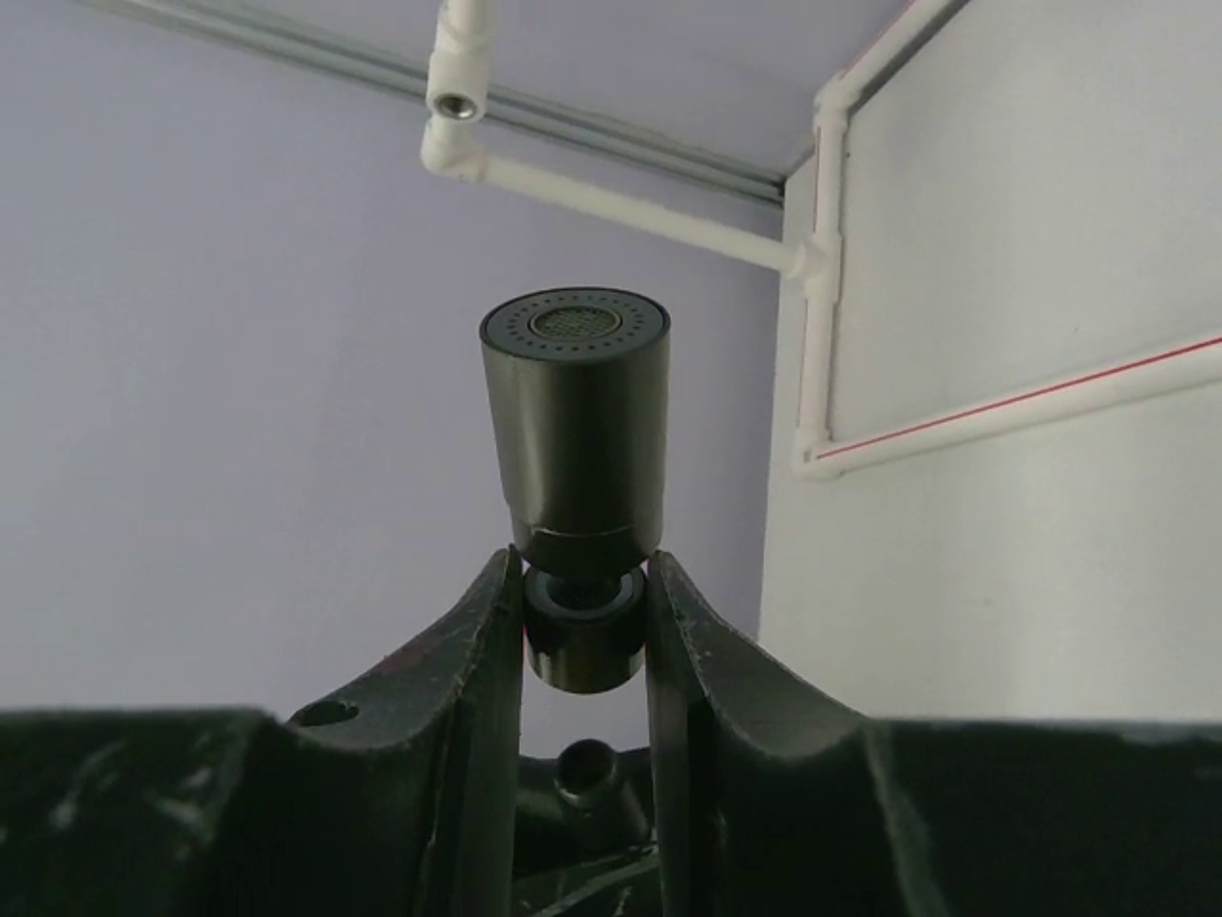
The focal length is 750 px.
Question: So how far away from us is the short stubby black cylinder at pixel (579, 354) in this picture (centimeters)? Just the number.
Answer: 10.0

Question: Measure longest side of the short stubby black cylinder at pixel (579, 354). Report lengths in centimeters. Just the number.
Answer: 4.6

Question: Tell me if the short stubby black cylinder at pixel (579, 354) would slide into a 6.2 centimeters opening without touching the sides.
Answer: yes

